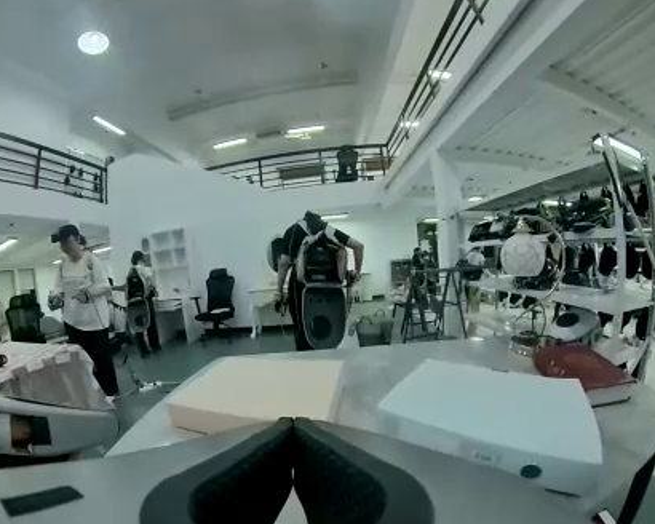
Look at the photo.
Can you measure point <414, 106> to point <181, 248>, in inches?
Approximately 177.5 in
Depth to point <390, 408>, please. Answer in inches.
Approximately 12.9 in
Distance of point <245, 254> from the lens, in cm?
Approximately 375.7 cm
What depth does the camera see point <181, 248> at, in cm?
Approximately 357.4 cm
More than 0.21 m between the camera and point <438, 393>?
Yes
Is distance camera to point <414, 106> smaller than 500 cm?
Yes
